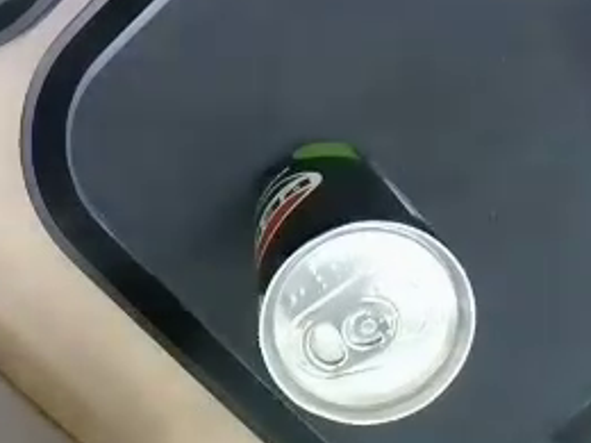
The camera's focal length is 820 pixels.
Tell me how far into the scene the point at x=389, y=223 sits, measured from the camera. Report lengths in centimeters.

19.3 cm.

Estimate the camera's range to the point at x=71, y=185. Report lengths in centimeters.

29.7 cm.

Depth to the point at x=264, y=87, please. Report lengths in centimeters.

29.2 cm.

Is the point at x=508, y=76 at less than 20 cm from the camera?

Nope.

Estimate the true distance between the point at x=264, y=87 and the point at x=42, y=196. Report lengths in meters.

0.090 m.

